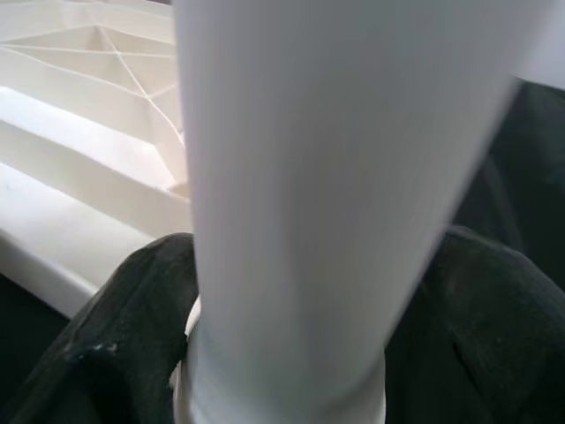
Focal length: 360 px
i need the depth for the spot at pixel <232, 378>
[centimetres] 6.4
Would the spot at pixel <508, 295> be more than 3 centimetres from the camera in this shot? Write 1 for yes and 0 for no. 1
In this picture, how far from the camera is the spot at pixel <514, 314>? [centimetres] 6.2
what depth is the spot at pixel <459, 319> at
[centimetres] 6.9
Need depth of the spot at pixel <355, 84> from the camera. [centimetres] 6.1
